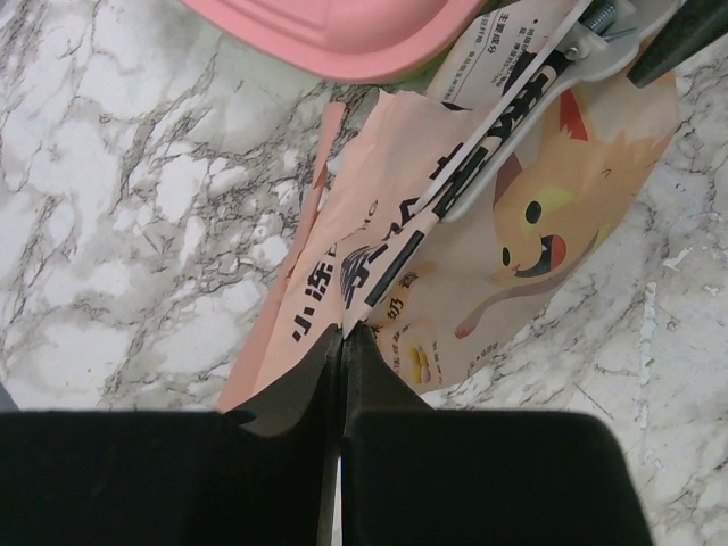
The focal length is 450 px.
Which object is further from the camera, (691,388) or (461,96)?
(691,388)

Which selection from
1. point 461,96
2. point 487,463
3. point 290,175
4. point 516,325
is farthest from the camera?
point 290,175

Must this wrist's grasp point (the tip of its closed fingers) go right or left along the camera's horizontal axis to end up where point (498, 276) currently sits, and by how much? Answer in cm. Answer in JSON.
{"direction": "right", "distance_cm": 6.1}

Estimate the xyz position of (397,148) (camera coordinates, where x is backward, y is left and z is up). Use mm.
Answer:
(-179, -12, 52)

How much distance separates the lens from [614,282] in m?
0.274

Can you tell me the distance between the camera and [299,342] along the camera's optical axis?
17.1 cm

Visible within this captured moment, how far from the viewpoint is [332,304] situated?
0.160m

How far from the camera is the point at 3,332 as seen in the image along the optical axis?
1.345 ft

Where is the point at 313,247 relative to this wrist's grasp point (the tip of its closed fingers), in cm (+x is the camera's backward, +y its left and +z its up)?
(-4.1, 1.6, 3.2)

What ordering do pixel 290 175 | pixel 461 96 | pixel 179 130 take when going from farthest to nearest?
pixel 179 130 > pixel 290 175 > pixel 461 96

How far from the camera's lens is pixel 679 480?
268 millimetres

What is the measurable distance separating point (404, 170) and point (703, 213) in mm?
206

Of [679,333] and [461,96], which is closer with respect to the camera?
[461,96]

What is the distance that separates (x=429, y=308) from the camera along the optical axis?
0.173 metres

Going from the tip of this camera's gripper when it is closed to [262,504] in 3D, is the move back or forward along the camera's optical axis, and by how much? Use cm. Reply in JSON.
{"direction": "back", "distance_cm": 10.5}

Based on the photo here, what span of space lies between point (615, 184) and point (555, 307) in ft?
0.369

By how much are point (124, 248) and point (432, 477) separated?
401mm

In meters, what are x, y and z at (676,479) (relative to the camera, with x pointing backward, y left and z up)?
(-0.269, -0.188, -0.122)

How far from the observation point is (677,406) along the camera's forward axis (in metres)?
0.267

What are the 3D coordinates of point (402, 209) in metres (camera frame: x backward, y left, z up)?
(-0.150, -0.011, 0.023)

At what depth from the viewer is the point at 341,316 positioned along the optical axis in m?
0.145

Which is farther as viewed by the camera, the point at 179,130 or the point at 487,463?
the point at 179,130

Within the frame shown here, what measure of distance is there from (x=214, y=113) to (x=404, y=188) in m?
0.245

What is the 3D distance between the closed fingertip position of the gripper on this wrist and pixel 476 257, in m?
0.059

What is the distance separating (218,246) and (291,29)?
174 mm

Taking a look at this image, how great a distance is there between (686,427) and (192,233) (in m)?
0.365

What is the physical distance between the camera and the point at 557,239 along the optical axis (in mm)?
191
